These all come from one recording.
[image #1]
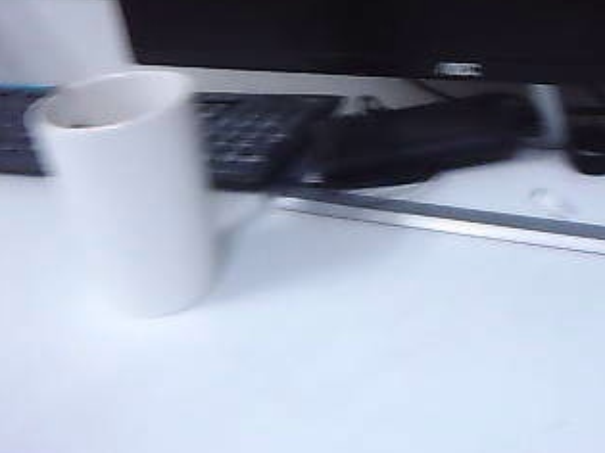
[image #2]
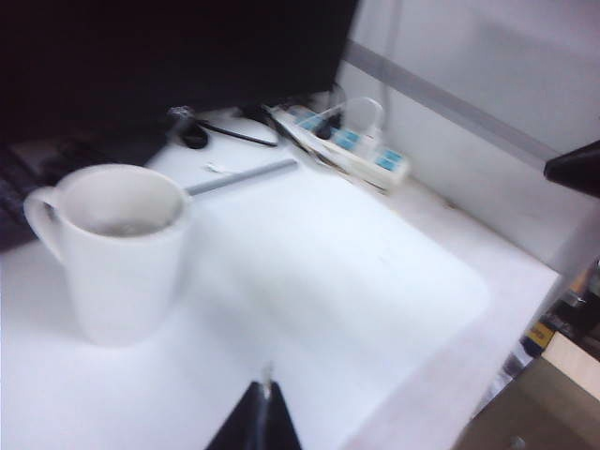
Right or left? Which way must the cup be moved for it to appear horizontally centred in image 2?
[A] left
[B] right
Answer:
B
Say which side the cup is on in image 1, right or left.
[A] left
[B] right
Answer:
A
